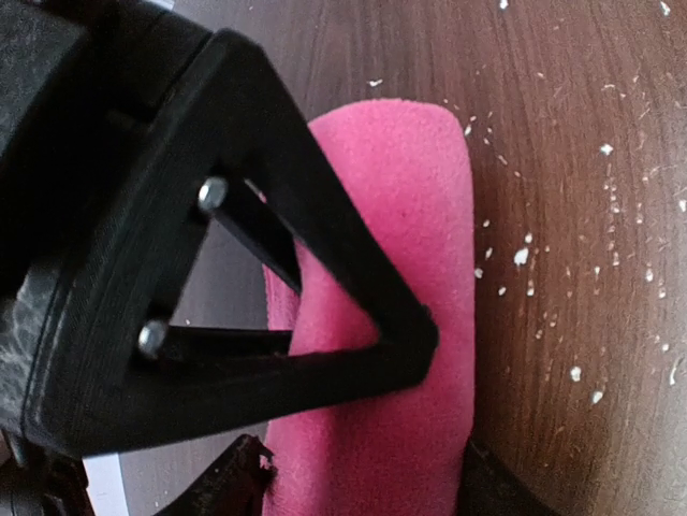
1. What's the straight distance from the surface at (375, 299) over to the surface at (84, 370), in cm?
Somewhere around 5.4 cm.
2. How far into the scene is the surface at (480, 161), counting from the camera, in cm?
Somewhere near 11.6 cm.
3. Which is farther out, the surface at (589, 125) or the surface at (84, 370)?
Farther: the surface at (589, 125)
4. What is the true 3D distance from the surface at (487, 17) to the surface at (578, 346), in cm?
I'd say 12.7 cm.
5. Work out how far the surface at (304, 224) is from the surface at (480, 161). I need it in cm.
Best guess: 8.1 cm.
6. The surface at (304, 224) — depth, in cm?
6.3 cm.
